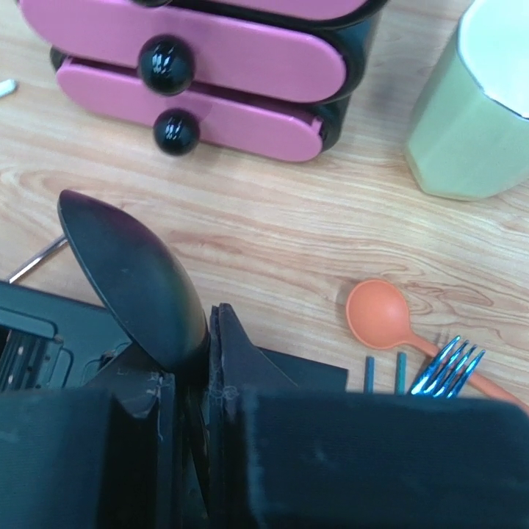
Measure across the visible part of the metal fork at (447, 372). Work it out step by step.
Real size ≈ 2.2 cm
Edge pixels: (432, 361), (464, 384)
Size in the image = √((464 - 432)² + (384 - 361)²) = 39 px
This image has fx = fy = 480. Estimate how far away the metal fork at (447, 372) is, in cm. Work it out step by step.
Distance = focal length × real size / size in the image = 480 × 2.2 / 39 = 27.1 cm
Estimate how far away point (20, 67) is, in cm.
37.0
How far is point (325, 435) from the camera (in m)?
0.03
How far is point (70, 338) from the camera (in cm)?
17.3
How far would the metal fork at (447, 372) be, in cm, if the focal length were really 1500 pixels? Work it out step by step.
Distance = focal length × real size / size in the image = 1500 × 2.2 / 39 = 84.6 cm
